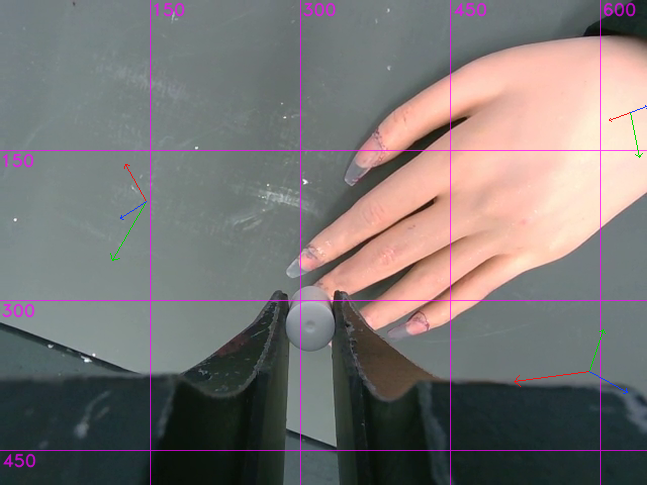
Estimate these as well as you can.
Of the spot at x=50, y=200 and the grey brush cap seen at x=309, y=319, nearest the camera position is the grey brush cap seen at x=309, y=319.
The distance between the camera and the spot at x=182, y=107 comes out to 19 centimeters.
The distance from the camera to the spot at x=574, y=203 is 15 centimeters.
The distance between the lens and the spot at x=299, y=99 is 18 centimeters.
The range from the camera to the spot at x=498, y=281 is 17 centimeters.
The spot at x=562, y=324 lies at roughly 20 centimeters from the camera.
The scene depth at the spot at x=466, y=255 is 16 centimeters.
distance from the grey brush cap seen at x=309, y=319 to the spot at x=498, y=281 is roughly 9 centimeters
